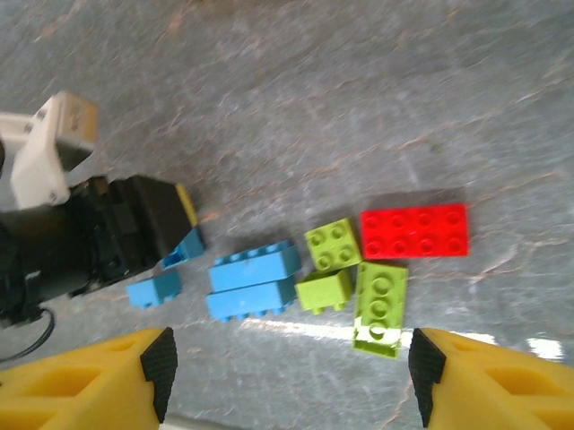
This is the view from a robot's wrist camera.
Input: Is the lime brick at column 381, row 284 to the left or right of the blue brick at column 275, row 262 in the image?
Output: right
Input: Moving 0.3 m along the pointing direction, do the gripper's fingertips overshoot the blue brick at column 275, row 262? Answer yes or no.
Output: yes
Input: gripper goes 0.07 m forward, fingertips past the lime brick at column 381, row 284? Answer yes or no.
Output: no
